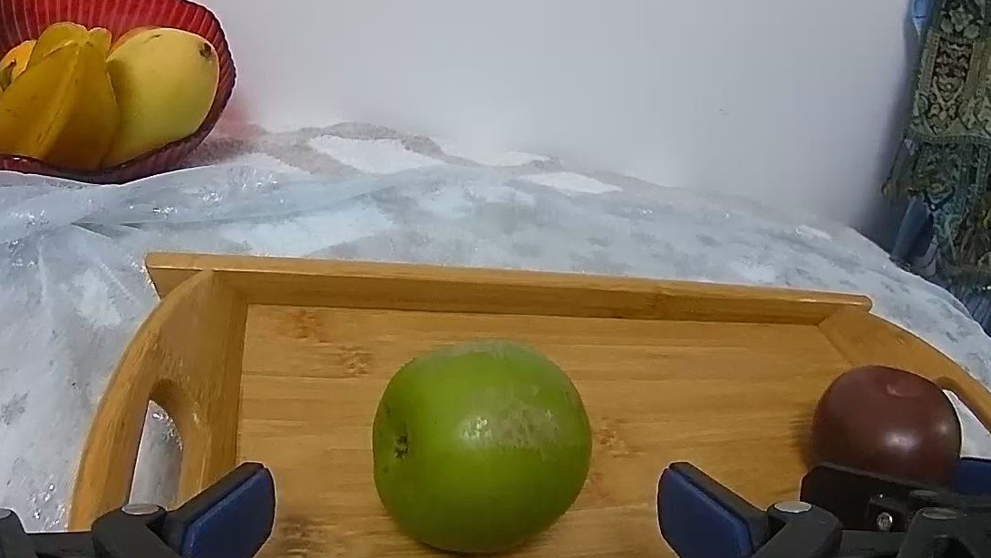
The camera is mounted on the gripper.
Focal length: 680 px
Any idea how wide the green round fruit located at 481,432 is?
5.8 cm wide.
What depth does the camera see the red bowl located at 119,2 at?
It's about 43.9 cm away.
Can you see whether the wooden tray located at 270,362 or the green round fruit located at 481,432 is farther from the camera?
The wooden tray sits farther back.
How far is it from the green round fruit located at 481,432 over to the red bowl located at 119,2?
~47.4 cm
